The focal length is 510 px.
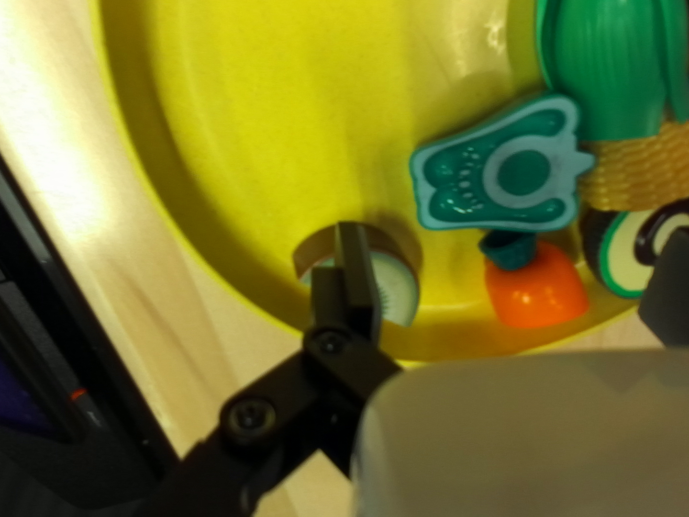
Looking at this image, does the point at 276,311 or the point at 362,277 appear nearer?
the point at 362,277

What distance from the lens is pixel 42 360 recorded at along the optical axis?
0.186 meters

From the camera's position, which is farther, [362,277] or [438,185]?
[438,185]

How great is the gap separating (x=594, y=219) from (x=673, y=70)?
62 millimetres

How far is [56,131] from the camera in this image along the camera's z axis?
0.532ft

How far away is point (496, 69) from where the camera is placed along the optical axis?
0.597 ft

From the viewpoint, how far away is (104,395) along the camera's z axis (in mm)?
219

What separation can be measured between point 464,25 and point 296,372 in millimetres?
132

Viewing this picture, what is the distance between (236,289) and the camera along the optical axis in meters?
0.177

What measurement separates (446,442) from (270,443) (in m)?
0.035

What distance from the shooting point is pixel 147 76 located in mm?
152

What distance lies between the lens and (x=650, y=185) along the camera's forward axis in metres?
0.175

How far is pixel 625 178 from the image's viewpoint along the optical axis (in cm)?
17.6

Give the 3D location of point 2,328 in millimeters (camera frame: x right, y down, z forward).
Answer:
(-122, 25, 170)

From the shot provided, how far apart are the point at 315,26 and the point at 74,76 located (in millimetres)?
79

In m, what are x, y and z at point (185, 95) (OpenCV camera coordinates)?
(-0.052, -0.053, 0.162)

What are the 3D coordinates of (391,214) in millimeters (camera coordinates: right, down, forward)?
(18, -17, 201)

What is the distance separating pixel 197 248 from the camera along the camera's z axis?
0.549 ft

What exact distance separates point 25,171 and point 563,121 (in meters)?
0.180

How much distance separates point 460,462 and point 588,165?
0.138 meters

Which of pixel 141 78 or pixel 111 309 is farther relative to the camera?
pixel 111 309

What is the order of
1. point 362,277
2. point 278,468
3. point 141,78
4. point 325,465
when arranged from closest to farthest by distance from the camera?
point 278,468 < point 362,277 < point 141,78 < point 325,465

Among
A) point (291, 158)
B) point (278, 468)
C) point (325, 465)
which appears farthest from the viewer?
point (325, 465)
